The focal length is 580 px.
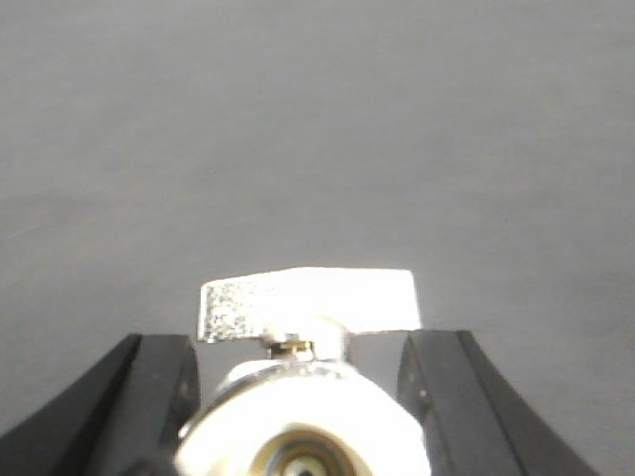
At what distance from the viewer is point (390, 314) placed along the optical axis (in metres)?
0.13

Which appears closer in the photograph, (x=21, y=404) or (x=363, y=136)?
(x=21, y=404)

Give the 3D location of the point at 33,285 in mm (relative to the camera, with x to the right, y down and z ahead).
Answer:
(-240, 40, 485)

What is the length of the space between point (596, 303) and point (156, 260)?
1.168 ft

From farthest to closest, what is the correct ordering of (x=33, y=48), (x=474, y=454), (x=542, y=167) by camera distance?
(x=33, y=48) → (x=542, y=167) → (x=474, y=454)

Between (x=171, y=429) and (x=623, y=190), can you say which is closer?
(x=171, y=429)

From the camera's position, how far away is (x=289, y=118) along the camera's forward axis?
0.60 metres

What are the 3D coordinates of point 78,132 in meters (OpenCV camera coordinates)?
(-0.255, -0.112, 0.603)

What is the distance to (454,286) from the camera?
471mm

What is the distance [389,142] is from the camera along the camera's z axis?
571 mm

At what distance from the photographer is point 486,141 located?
571 mm

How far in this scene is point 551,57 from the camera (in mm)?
654

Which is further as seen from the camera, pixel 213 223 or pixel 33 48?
pixel 33 48

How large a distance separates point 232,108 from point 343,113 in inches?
4.74

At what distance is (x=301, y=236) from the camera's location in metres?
0.51

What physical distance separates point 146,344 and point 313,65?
1.954 feet

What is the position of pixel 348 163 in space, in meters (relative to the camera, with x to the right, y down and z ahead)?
(0.030, -0.072, 0.559)

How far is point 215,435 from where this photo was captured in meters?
0.10

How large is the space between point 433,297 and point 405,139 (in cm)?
18.3

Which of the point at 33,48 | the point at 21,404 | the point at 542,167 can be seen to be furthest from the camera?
the point at 33,48

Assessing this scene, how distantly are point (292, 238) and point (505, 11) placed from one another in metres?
0.42

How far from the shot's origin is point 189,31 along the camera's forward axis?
708 millimetres

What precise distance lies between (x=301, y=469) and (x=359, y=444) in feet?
0.04
